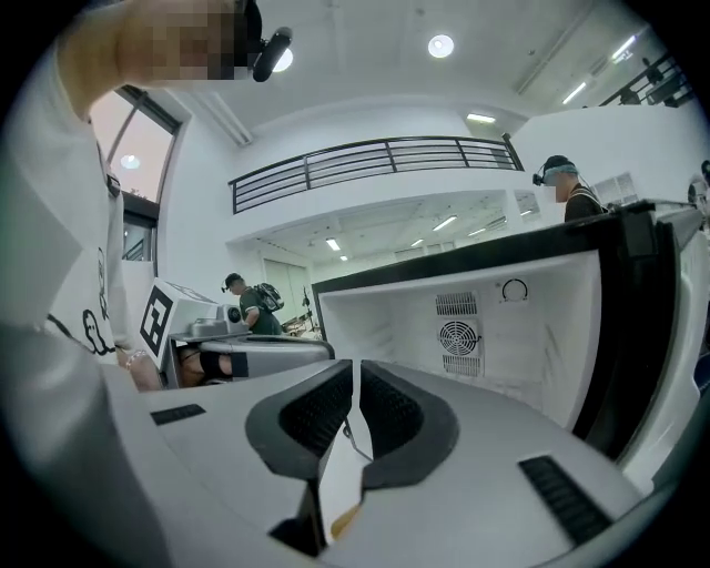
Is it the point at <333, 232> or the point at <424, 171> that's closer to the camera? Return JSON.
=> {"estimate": "point at <424, 171>"}
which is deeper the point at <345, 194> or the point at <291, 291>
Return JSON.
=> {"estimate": "point at <291, 291>"}
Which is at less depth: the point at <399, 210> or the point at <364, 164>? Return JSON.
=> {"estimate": "point at <364, 164>"}
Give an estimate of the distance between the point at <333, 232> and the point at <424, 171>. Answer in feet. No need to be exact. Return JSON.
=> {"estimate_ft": 8}
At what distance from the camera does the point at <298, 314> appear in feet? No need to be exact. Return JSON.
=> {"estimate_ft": 17}
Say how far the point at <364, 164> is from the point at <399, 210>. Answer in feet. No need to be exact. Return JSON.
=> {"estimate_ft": 4}
